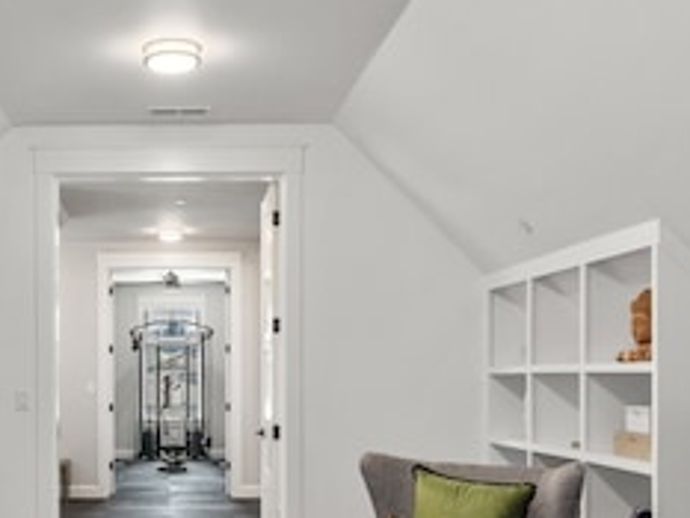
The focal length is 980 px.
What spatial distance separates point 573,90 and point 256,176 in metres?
2.31

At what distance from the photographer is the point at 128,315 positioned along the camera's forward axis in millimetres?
13989

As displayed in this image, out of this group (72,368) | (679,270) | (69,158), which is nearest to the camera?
(679,270)

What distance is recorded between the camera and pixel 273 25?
13.2 feet

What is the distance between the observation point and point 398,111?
469cm

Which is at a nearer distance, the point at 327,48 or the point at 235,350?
the point at 327,48

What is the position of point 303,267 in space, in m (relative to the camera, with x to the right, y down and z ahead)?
(-0.24, 0.06, 5.38)

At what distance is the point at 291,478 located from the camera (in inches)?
204

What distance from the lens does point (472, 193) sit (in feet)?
15.7

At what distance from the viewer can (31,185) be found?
5233 millimetres

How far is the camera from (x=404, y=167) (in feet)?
17.0

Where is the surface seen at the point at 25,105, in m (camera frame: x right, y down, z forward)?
(-1.61, -0.77, 4.88)

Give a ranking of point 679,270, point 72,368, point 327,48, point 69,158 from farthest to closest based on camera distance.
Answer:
point 72,368 → point 69,158 → point 327,48 → point 679,270

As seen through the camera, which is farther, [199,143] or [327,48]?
[199,143]

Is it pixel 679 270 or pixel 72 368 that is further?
pixel 72 368

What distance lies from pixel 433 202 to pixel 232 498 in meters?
5.26

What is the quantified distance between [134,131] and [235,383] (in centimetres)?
510

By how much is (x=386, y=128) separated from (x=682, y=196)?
1.83 meters

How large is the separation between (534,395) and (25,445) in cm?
262

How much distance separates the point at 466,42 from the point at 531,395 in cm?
174

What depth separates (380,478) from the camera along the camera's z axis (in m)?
4.00

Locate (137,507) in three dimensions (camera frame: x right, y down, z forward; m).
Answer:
(-1.91, 2.30, 8.73)

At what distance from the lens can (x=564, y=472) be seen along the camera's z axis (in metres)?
3.62
